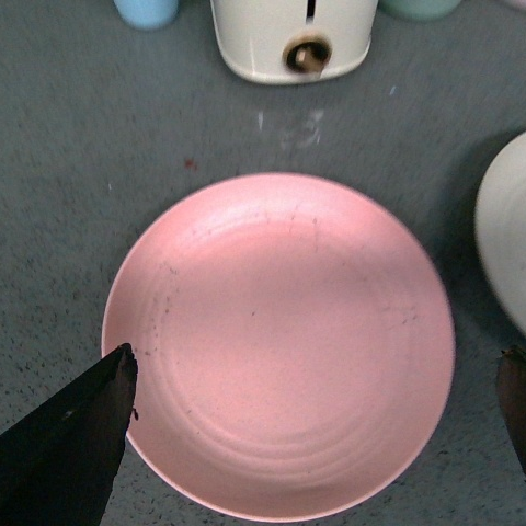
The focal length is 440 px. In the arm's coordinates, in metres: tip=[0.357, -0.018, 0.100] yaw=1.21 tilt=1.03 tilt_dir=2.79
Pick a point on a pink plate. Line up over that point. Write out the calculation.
Pink plate: pixel (279, 307)
Where the gripper would land: (290, 454)
Offset right in the picture ~ -0.007 m
Offset up in the picture ~ 0.097 m
Picture right, in the arm's axes = (cos(yaw), sin(yaw)) = (cos(1.21), sin(1.21)) = (0.353, 0.936)
Picture up, in the arm's axes = (-sin(yaw), cos(yaw)) = (-0.936, 0.353)
Move = offset right * picture right + offset up * picture up = -0.007 * (0.353, 0.936) + 0.097 * (-0.936, 0.353) = (-0.093, 0.028) m
Goal = tip + move = (0.357, -0.018) + (-0.093, 0.028) = (0.264, 0.010) m
Distance to move = sqrt((-0.093)**2 + 0.028**2) = 0.097 m
Lined up to begin with (within 0.02 m)? 0.097 >= 0.02, so no
